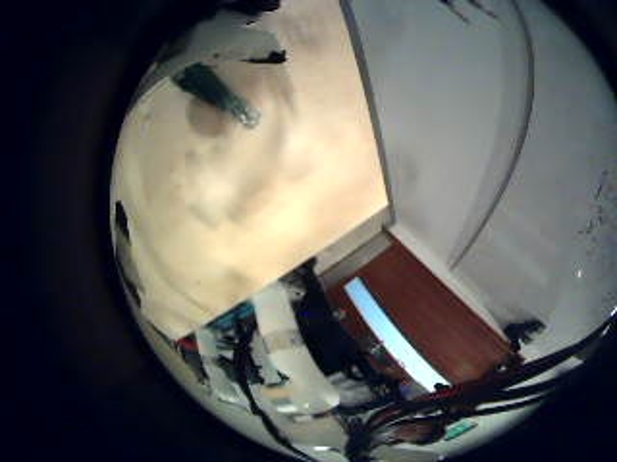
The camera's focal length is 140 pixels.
[request] What's the as-the-crow-flies distance from the surface at 357,326 to the surface at 394,268? Tell me briefly.
[reply] The 3D distance between the surface at 357,326 and the surface at 394,268 comes to 68.5 centimeters.
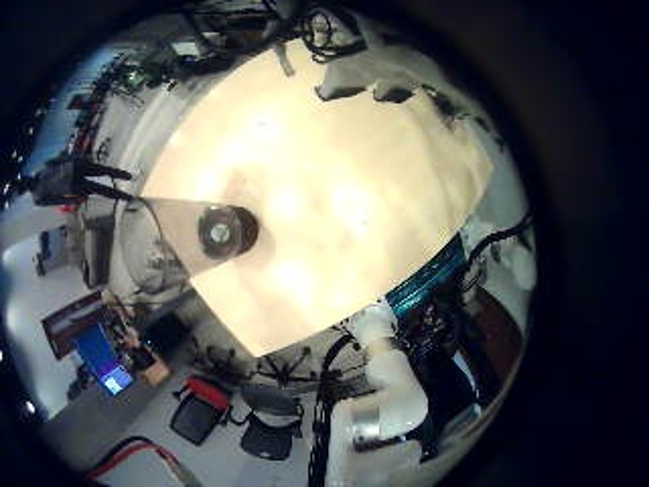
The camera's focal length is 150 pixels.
[request] What's the as-the-crow-flies distance from the surface at 163,218 to the surface at 327,153? Tell me briefly.
[reply] The 3D distance between the surface at 163,218 and the surface at 327,153 comes to 33.4 centimeters.
